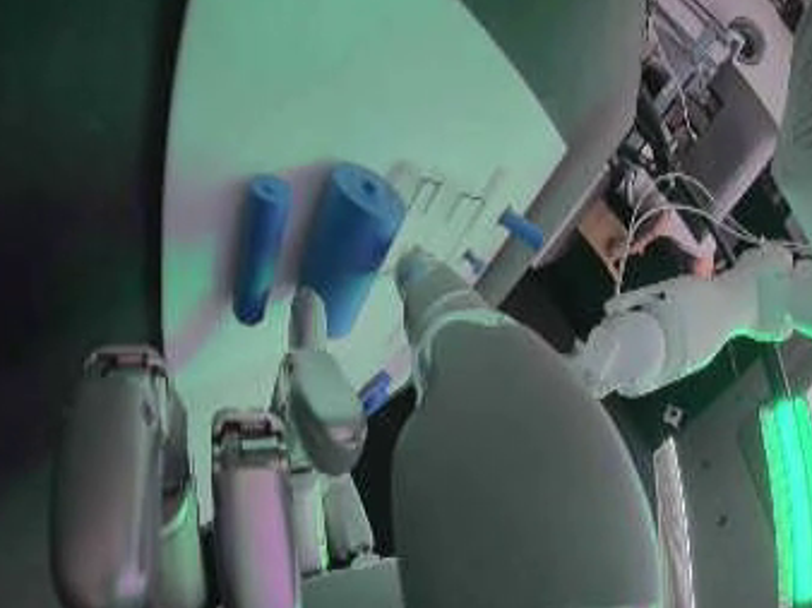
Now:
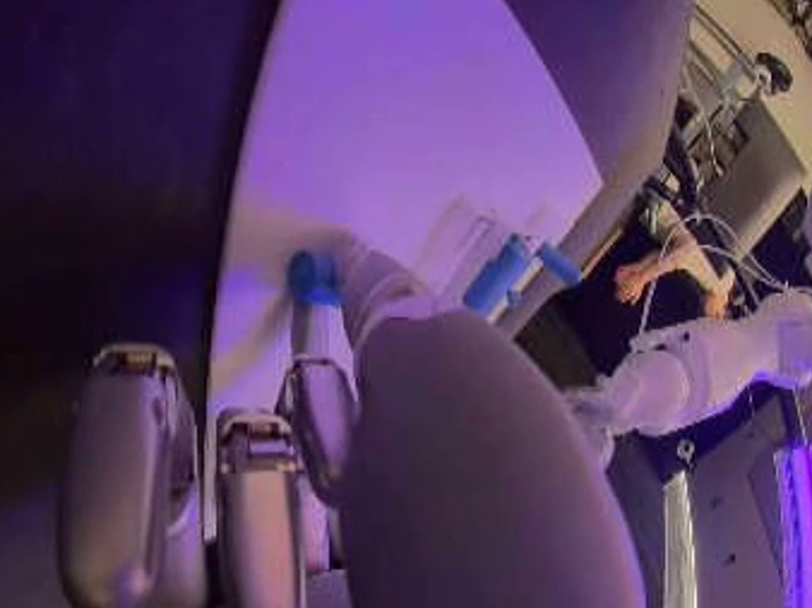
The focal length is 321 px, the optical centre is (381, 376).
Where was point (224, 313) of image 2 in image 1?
[170, 291]
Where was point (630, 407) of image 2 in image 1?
[607, 369]
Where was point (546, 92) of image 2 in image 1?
[487, 51]
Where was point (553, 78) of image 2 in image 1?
[493, 36]
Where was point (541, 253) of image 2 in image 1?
[505, 221]
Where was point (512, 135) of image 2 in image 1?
[454, 97]
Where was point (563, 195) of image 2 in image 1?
[523, 160]
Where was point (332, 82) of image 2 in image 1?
[250, 58]
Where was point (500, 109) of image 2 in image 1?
[436, 70]
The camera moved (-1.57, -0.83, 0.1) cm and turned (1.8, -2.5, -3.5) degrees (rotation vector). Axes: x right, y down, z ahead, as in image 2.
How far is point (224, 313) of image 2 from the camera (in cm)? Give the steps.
In image 1: (170, 291)
Lens distortion: too large to triangulate
Depth ≈ 10.2 cm
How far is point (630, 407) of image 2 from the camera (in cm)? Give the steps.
In image 1: (607, 369)
Lens distortion: too large to triangulate
Depth ≈ 31.5 cm
